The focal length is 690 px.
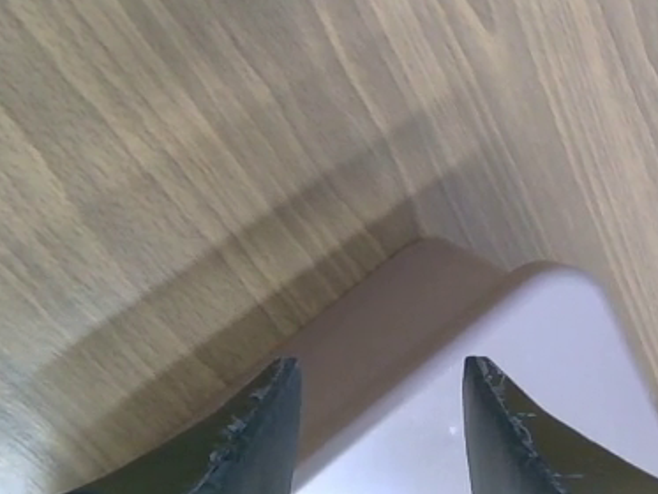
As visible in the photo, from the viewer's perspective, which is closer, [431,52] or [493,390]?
[493,390]

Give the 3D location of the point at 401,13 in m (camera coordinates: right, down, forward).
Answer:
(0.024, -0.076, 0.227)

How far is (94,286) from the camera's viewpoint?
0.212 metres

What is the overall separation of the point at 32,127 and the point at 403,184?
118 millimetres

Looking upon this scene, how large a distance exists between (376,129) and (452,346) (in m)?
0.084

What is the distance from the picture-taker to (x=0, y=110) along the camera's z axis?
0.190 m

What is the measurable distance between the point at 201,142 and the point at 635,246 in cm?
20.3

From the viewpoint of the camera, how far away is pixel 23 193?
0.198m

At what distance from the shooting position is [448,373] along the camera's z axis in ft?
0.609

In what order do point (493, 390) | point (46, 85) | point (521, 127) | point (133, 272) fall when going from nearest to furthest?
point (493, 390)
point (46, 85)
point (133, 272)
point (521, 127)

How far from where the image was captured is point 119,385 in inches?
8.82

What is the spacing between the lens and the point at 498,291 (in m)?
0.198

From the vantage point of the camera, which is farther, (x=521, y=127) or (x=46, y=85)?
(x=521, y=127)

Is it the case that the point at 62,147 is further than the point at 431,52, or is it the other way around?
the point at 431,52

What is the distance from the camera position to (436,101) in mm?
242

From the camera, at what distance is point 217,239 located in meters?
0.223

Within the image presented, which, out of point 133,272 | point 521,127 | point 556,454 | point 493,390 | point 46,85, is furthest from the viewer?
point 521,127

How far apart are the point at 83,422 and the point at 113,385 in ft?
0.049

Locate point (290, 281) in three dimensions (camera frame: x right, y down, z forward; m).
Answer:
(-0.013, 0.012, 0.238)

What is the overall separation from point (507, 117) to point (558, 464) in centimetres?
19.2

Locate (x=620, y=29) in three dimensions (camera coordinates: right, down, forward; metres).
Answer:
(0.114, -0.085, 0.265)

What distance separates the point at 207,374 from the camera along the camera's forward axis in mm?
235
